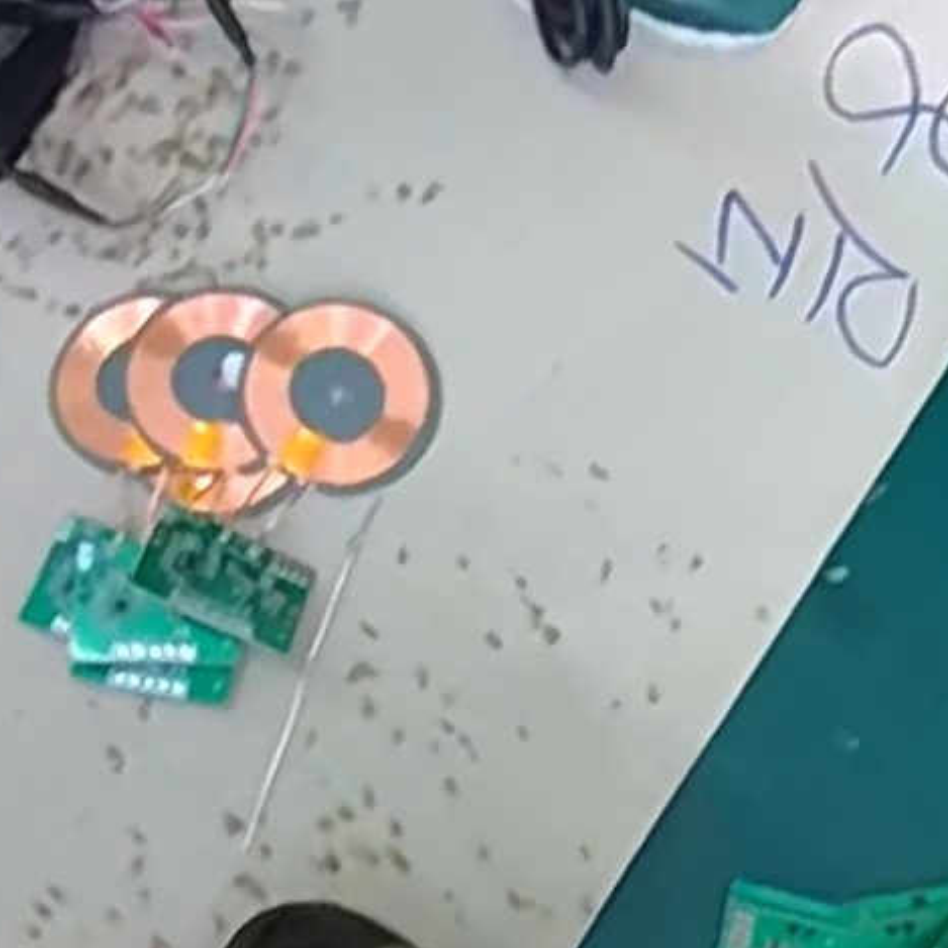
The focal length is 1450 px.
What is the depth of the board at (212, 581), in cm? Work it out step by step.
Edge pixels: (143, 542), (304, 614)
Physical span ≈ 3.5 cm
Span in pixels = sqrt((304 - 143)^2 + (614 - 542)^2) = 176 px
Distance from the camera = focal length * physical span / span in pixels = 1450 * 3.5 / 176 = 28.8 cm
